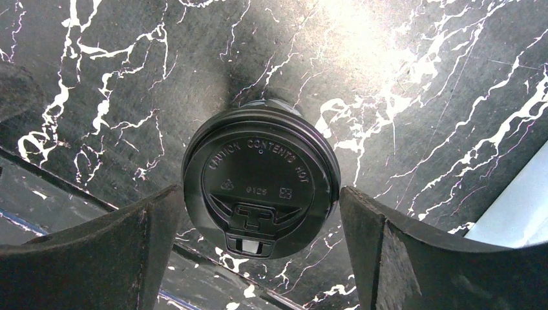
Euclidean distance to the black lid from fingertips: 1.2 cm.
